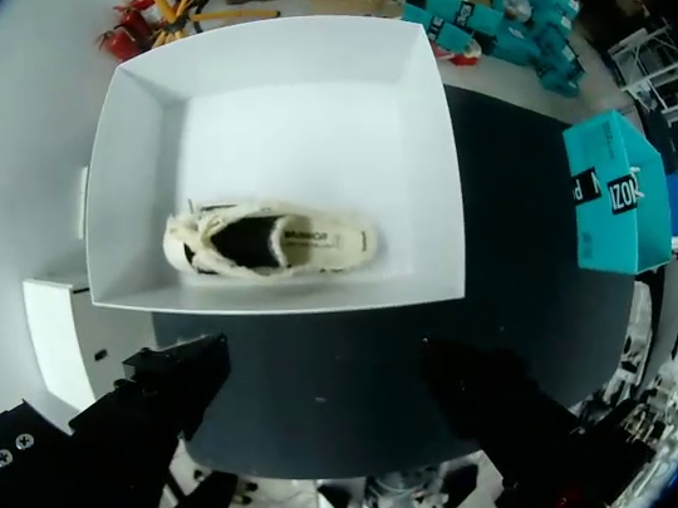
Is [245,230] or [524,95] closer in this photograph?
[245,230]

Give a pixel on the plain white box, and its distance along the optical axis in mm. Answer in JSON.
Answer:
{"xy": [279, 127], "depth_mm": 329}

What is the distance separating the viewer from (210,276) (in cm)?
33.1

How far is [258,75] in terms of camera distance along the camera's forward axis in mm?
295

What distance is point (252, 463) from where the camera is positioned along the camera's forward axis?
0.352 m

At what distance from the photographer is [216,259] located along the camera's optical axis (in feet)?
0.851

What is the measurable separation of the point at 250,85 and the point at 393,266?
1.088ft

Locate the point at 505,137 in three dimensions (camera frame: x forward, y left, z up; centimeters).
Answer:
(35.9, -29.0, 19.6)

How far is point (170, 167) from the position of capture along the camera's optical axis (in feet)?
1.054

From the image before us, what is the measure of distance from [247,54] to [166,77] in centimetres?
12.2

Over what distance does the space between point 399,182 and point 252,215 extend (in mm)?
199

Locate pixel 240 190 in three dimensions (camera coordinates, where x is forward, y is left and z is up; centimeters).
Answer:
(33.0, 13.1, 8.5)

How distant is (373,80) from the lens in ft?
1.078

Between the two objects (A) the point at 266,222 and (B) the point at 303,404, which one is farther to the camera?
(B) the point at 303,404

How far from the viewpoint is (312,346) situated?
34.8 centimetres

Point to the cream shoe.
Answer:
(271, 241)

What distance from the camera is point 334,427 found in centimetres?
35.7

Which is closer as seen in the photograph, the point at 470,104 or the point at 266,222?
the point at 266,222

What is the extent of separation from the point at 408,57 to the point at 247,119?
23.6 centimetres
